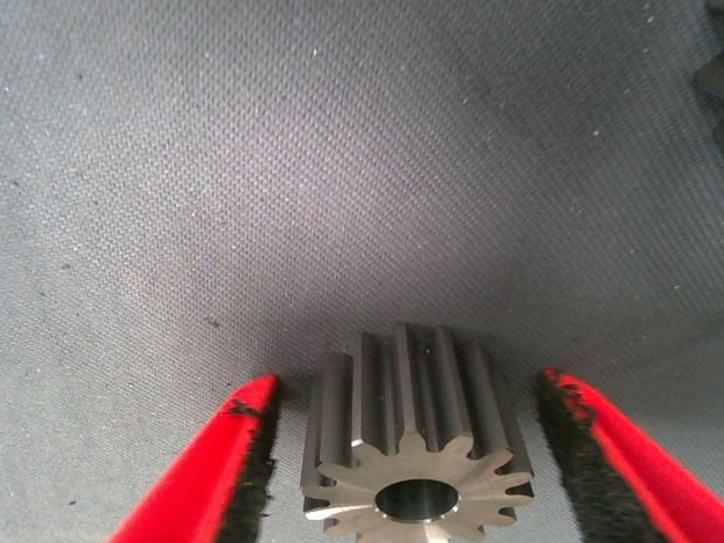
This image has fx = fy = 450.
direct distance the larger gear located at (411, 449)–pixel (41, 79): 7.7 cm.
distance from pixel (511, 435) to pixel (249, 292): 5.3 cm.
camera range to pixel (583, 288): 8.2 cm.
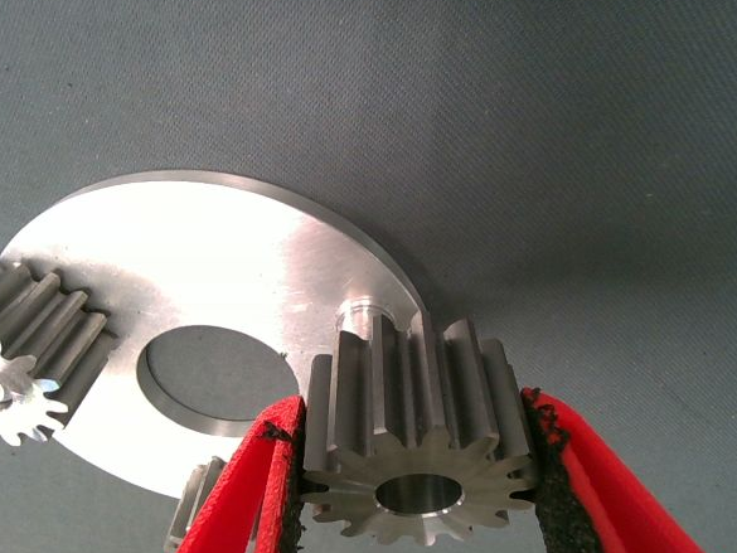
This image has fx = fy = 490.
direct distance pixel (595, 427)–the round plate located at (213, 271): 13.6 cm.
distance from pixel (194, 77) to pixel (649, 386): 16.0 cm.
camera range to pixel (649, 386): 15.6 cm.
